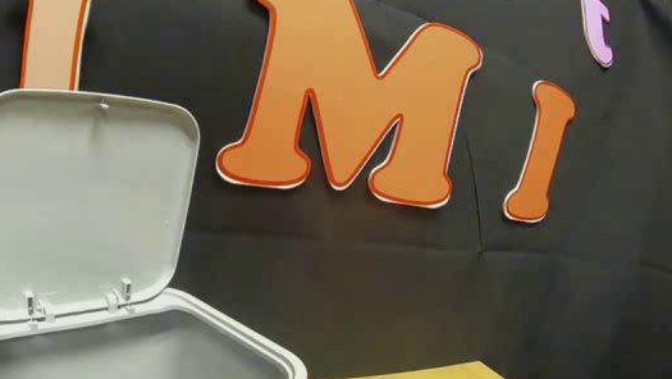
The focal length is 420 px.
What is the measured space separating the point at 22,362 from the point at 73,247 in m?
0.128

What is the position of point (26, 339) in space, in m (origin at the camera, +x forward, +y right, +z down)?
(0.241, -0.247, 0.132)

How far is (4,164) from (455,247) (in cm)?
66.5

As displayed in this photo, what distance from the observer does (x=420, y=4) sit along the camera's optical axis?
0.554 meters

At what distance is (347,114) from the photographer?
525mm

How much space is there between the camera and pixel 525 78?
67.4 centimetres

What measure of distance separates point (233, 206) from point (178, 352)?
0.217 m

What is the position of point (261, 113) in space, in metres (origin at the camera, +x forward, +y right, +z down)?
(0.477, -0.084, -0.104)

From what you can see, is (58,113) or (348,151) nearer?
(58,113)

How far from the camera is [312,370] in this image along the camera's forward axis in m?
0.680

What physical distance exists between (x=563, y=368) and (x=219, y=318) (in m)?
1.024

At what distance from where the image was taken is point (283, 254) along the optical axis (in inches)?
22.10

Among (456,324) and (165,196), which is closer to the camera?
(165,196)

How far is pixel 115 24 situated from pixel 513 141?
25.04 inches

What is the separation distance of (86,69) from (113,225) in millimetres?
219

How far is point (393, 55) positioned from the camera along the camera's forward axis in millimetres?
537

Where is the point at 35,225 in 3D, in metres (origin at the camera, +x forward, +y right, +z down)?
(0.247, -0.222, 0.023)

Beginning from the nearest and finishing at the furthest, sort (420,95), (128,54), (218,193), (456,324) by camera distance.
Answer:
(128,54), (218,193), (420,95), (456,324)

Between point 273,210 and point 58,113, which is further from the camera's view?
point 273,210

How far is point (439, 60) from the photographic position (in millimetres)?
571

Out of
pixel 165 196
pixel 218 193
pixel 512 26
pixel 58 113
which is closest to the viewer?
pixel 58 113

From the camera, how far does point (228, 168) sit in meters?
0.481

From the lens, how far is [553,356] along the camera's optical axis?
898mm
